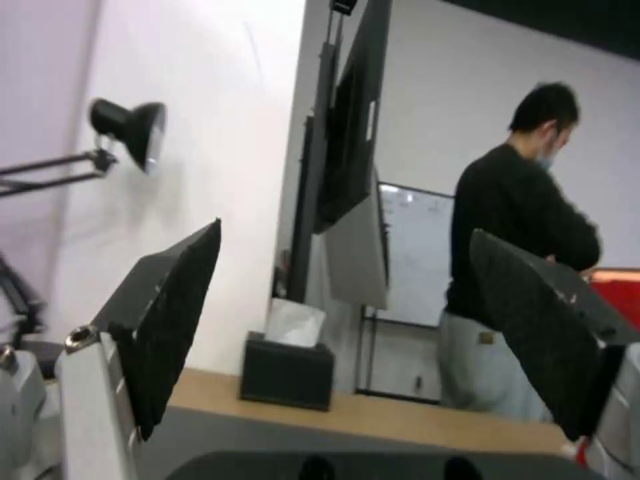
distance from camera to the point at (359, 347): 293.9 cm
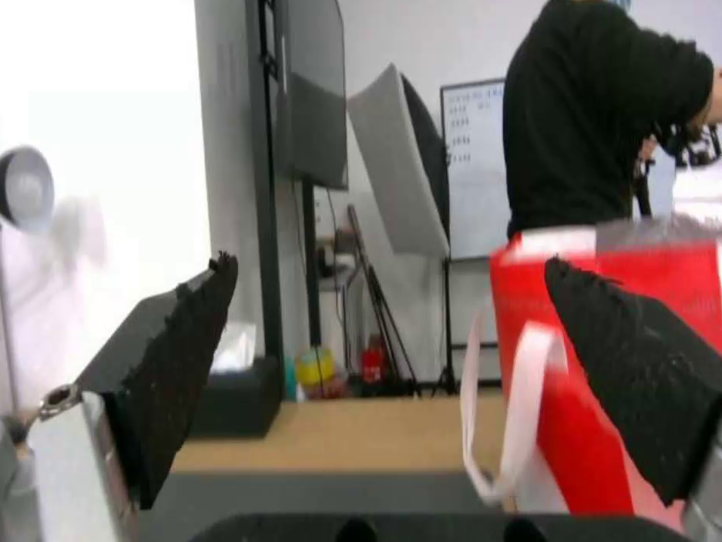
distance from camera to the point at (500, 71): 271.1 cm
